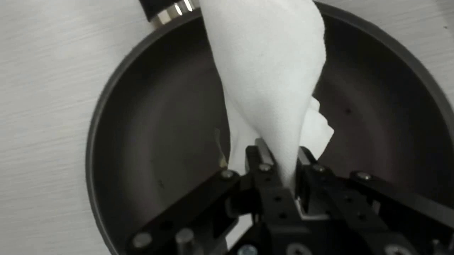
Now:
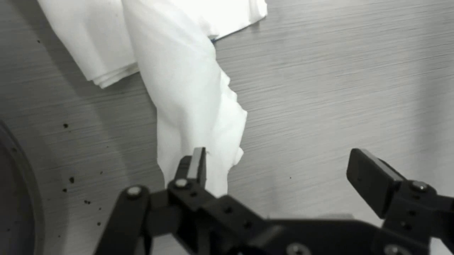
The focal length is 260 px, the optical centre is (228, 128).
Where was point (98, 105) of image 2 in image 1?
out of view
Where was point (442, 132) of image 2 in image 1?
out of view
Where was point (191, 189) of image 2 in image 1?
on the gripper
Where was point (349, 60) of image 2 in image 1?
out of view
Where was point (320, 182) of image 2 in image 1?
out of view
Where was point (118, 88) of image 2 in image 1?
out of view
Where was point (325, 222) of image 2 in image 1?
on the gripper
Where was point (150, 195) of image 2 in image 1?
on the gripper
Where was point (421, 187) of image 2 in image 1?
on the gripper
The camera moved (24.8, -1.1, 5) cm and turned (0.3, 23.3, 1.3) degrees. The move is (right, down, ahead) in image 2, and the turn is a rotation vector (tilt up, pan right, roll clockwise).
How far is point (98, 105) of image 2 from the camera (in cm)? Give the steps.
Same point in image 1: out of view, so can't triangulate
Estimated depth ≈ 25.4 cm
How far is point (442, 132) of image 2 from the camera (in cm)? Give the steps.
Same point in image 1: out of view, so can't triangulate
Estimated depth ≈ 37.3 cm
